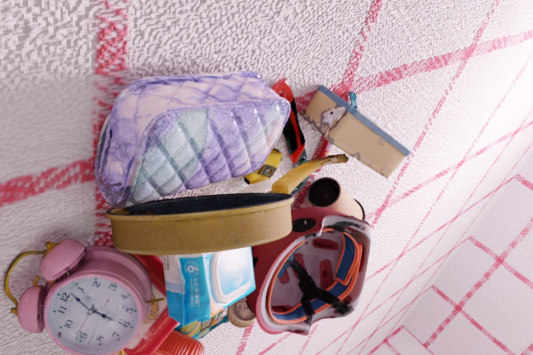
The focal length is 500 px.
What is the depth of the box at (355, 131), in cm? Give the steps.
Edge pixels: (310, 100), (397, 167)
True size ≈ 16.0 cm
Size in the image = sqrt((397 - 310)^2 + (167 - 100)^2) = 110 px
Distance from the camera = focal length * true size / size in the image = 500 * 16.0 / 110 = 72.7 cm
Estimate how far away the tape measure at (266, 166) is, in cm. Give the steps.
Edge pixels: (248, 183), (281, 152)
True size ≈ 6.4 cm
Size in the image = sqrt((281 - 248)^2 + (183 - 152)^2) = 45 px
Distance from the camera = focal length * true size / size in the image = 500 * 6.4 / 45 = 71.1 cm
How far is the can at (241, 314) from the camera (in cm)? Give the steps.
Edge pixels: (234, 303), (246, 326)
True size ≈ 5.1 cm
Size in the image = sqrt((246 - 234)^2 + (326 - 303)^2) = 26 px
Distance from the camera = focal length * true size / size in the image = 500 * 5.1 / 26 = 98.1 cm
